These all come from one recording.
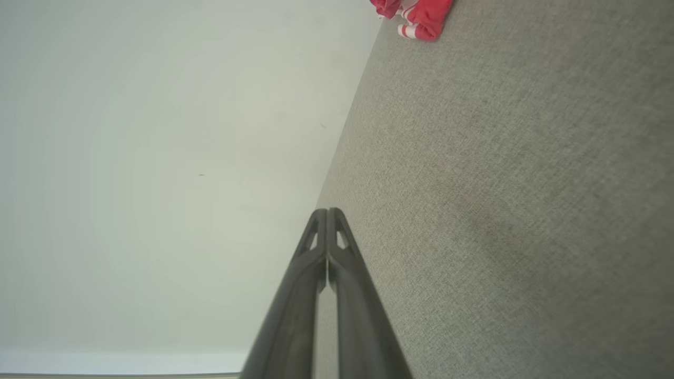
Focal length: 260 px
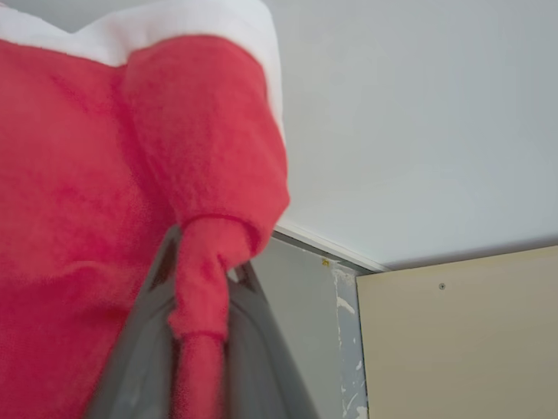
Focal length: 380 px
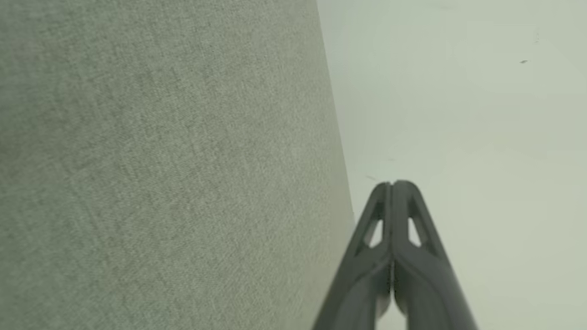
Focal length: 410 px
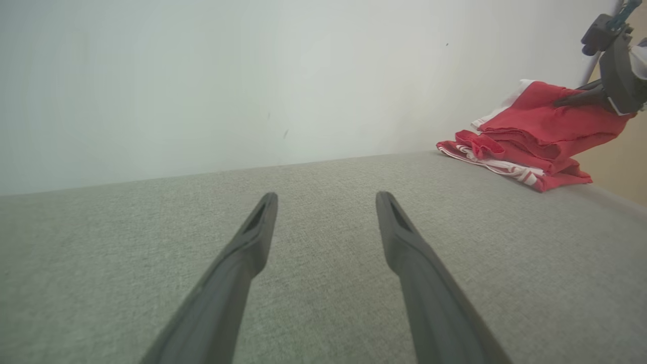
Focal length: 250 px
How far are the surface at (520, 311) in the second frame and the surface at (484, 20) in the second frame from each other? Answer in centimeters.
59.2 centimetres.
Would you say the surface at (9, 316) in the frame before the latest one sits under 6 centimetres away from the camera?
No.
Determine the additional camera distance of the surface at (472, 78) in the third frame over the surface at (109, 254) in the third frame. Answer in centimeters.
30.5 centimetres.
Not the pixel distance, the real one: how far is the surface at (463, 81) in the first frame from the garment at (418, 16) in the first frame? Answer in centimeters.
7.5 centimetres.
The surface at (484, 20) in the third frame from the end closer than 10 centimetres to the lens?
No.
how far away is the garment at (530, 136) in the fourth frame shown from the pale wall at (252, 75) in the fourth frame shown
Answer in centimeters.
43.8 centimetres.
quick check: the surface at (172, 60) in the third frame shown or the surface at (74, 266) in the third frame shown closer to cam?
The surface at (74, 266) in the third frame shown.
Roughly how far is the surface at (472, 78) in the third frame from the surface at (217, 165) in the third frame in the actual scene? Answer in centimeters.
37.4 centimetres.
